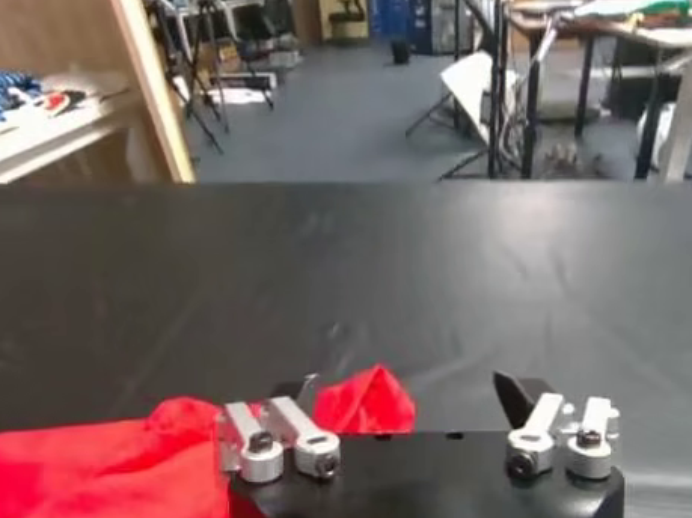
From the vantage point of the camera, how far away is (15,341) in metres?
0.360

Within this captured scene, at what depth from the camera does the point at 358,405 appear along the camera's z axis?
25.6cm

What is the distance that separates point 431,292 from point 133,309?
21.9 cm

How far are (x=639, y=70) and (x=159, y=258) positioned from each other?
3625mm

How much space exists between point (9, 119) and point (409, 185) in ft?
2.574

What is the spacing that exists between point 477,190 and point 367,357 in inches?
10.01

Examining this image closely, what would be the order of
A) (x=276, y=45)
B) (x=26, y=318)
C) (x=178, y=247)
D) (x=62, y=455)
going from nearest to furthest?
(x=62, y=455), (x=26, y=318), (x=178, y=247), (x=276, y=45)

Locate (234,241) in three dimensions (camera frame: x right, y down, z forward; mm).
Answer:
(-98, -15, 451)

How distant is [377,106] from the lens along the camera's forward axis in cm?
393.4

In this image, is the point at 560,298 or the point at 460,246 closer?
the point at 560,298

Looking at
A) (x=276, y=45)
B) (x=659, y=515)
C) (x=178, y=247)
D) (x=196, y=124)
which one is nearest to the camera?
(x=659, y=515)

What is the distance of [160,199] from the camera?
0.553 m

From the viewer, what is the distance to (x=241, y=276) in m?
0.398

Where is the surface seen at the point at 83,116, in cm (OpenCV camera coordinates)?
(-50.9, -27.7, 101.0)

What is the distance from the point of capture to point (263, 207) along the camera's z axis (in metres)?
0.509

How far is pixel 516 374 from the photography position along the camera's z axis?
10.76 inches

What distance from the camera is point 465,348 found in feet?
0.975

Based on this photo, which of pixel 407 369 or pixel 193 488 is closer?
pixel 193 488

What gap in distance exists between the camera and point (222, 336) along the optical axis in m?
0.336

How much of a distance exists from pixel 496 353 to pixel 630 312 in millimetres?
97

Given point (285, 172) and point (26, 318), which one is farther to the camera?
point (285, 172)

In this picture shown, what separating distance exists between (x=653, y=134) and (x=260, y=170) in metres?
2.029

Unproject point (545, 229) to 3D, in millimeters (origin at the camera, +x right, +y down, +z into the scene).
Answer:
(168, -25, 407)
